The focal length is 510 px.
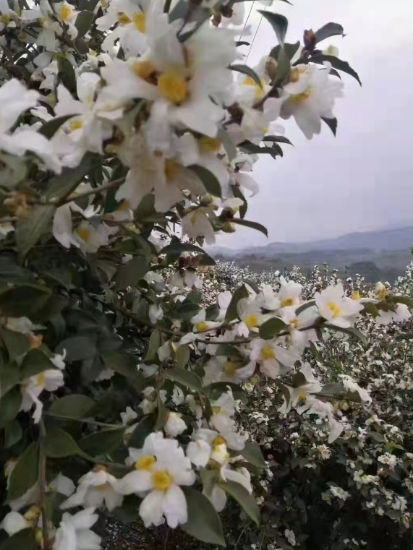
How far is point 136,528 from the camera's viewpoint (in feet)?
6.30

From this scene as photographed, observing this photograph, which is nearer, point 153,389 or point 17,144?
point 17,144

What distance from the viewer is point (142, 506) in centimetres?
49

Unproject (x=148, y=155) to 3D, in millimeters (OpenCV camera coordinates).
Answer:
(-46, -95, 405)

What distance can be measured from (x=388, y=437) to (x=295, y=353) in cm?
111

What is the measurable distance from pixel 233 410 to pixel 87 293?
252 mm

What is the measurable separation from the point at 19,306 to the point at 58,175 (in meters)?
0.13

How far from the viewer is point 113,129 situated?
411mm

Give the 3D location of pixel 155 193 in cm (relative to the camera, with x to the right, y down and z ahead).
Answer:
(-4, -7, 44)

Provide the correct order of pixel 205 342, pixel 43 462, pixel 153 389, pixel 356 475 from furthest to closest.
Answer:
pixel 356 475 > pixel 205 342 > pixel 153 389 > pixel 43 462

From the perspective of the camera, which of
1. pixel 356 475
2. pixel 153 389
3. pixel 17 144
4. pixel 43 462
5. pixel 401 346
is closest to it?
pixel 17 144

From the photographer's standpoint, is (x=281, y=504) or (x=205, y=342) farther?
(x=281, y=504)

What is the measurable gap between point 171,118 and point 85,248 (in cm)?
28

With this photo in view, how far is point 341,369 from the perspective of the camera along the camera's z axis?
1.89 m

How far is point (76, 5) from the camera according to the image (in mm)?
1061

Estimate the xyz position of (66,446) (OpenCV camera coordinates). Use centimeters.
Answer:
(-13, 16, 49)

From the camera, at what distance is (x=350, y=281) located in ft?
8.13

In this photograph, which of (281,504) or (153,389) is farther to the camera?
(281,504)

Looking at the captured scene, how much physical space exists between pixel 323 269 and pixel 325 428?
1377 mm

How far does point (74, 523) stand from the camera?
1.61 ft

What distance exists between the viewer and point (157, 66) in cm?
37

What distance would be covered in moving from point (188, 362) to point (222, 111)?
0.42 m

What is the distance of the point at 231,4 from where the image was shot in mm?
459
